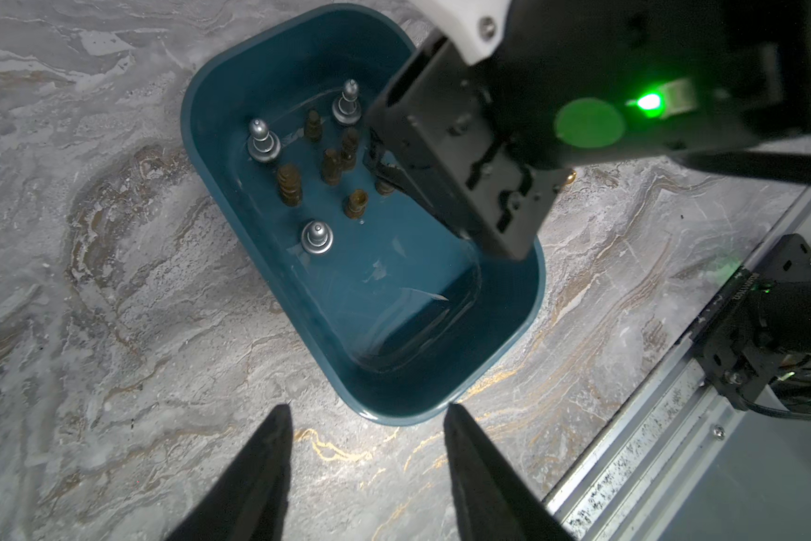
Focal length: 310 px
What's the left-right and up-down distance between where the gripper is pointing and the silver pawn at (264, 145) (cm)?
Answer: left by 8.0 centimeters / up by 4.5 centimeters
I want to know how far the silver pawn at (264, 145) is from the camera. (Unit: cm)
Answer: around 23.5 centimeters
